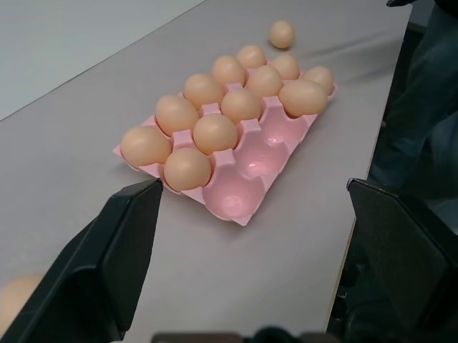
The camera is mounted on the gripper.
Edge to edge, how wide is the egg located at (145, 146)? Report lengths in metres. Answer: ~0.040 metres
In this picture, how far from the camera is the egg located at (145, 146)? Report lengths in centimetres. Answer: ~23.2 centimetres
